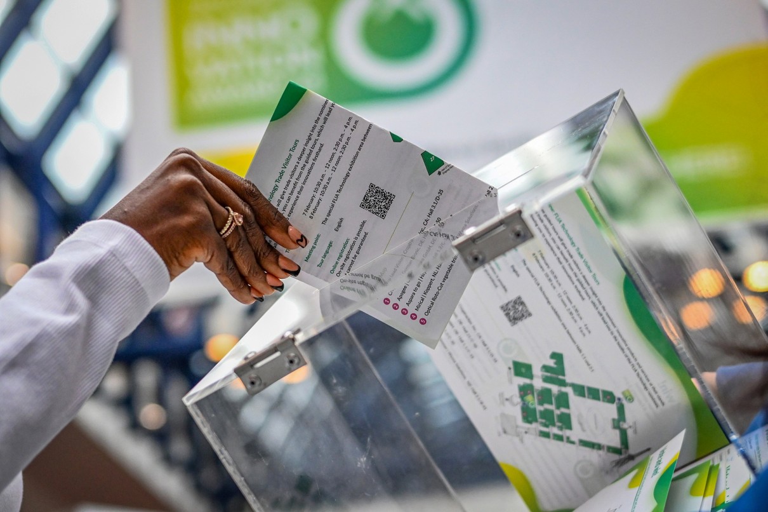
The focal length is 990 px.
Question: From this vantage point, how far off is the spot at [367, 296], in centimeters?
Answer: ~71.4 cm

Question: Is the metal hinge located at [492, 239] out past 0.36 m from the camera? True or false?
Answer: true

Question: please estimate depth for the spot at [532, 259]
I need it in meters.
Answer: ~0.722 m

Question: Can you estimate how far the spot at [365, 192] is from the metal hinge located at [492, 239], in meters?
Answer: ~0.108 m

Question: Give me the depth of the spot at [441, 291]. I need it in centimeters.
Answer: ~71.4 cm

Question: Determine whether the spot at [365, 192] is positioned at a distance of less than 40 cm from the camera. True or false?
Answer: false

